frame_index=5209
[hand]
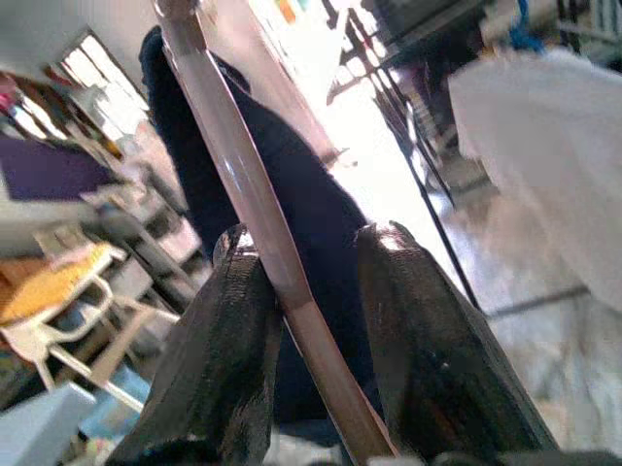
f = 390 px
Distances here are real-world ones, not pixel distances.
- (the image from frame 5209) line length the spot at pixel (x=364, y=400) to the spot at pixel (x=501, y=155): 0.677 metres
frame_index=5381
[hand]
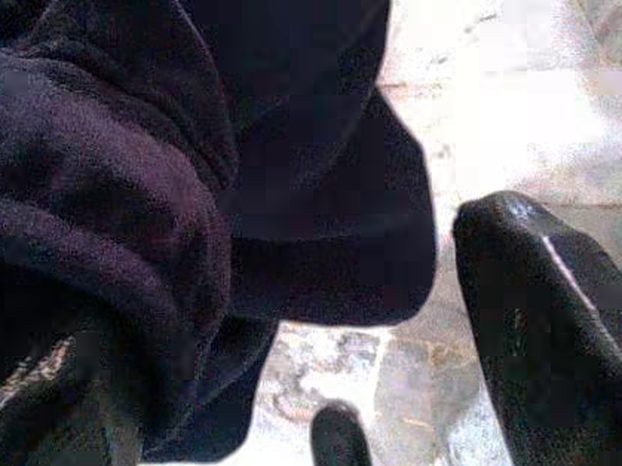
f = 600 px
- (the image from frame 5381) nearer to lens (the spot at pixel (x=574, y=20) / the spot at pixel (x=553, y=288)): the spot at pixel (x=553, y=288)
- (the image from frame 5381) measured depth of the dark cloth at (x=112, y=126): 0.084 metres
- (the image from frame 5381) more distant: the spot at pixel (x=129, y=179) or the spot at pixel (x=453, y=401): the spot at pixel (x=453, y=401)
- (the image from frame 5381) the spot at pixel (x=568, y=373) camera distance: 0.068 metres
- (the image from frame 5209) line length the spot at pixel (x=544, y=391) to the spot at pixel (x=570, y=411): 0.066 metres
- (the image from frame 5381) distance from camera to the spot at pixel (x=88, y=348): 0.064 metres
